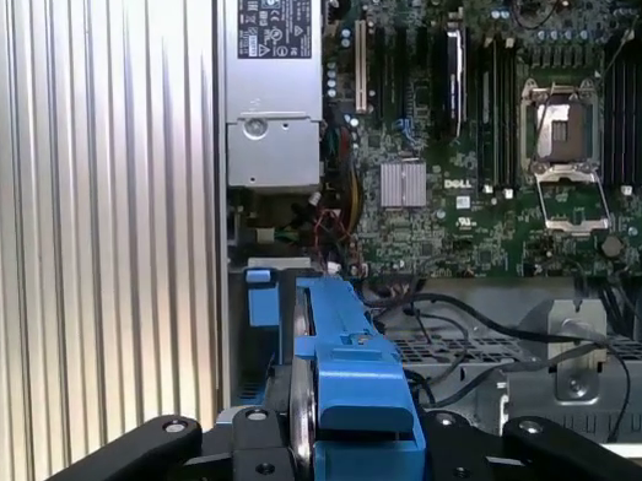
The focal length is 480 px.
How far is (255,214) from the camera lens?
1.279ft

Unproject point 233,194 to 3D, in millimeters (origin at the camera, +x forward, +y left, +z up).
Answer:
(343, 63, 33)

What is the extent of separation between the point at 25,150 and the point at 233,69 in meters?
0.296

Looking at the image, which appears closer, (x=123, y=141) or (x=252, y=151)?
(x=252, y=151)

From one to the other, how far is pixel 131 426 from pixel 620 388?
0.462m

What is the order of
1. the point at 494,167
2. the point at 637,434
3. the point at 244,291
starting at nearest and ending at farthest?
the point at 244,291, the point at 637,434, the point at 494,167

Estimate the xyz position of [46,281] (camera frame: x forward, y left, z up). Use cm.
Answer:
(48.8, 28.8, -4.3)

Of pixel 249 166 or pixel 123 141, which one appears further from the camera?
pixel 123 141

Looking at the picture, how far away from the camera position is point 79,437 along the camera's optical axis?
49.5 cm

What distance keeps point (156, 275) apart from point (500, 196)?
35.8 cm

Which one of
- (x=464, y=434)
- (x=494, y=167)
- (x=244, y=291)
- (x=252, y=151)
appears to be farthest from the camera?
(x=494, y=167)

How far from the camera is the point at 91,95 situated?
48.5 cm

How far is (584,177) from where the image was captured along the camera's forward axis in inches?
18.76

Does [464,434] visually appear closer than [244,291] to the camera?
Yes

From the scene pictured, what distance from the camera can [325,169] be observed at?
0.434 m

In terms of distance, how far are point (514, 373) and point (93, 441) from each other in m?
0.423

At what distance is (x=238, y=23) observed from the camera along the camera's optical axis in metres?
0.320

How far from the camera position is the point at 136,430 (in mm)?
93

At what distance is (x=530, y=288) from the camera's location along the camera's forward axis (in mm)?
498

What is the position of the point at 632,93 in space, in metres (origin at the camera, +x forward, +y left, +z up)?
(0.483, -0.306, 0.144)

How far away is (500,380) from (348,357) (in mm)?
284

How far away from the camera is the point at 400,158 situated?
0.476 metres

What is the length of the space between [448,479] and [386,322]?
1.370 ft
